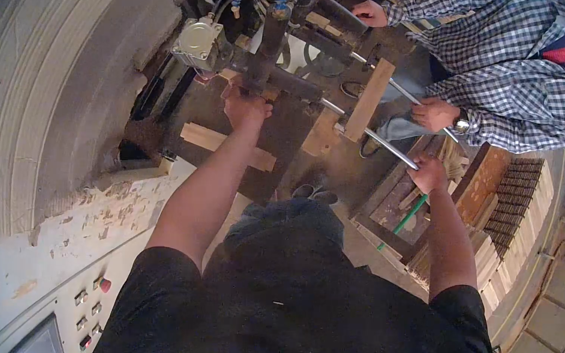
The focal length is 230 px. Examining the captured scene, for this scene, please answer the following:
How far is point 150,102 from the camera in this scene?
0.732 metres

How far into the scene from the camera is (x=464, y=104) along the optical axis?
0.508 metres

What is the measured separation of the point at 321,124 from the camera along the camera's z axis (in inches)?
21.23

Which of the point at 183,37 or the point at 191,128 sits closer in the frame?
the point at 183,37

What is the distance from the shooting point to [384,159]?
1353mm

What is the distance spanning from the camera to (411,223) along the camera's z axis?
128.3cm

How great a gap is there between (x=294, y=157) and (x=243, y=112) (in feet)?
3.068

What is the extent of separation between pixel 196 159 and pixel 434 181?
60.8 cm

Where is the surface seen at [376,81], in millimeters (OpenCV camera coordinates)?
(232, -240, 510)

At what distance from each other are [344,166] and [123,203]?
122.5 centimetres

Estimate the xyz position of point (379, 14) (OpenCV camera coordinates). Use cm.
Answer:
(25.8, -45.2, 47.9)

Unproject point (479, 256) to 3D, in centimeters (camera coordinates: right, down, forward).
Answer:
(57.1, 22.9, 45.7)

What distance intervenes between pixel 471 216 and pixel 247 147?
33.47 inches

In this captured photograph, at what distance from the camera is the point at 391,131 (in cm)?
120.4

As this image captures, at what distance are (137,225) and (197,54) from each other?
472 millimetres

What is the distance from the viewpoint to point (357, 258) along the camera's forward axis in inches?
56.59

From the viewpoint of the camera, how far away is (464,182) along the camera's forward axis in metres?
0.677

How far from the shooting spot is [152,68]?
0.712 m

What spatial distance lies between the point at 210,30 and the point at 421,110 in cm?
55.5
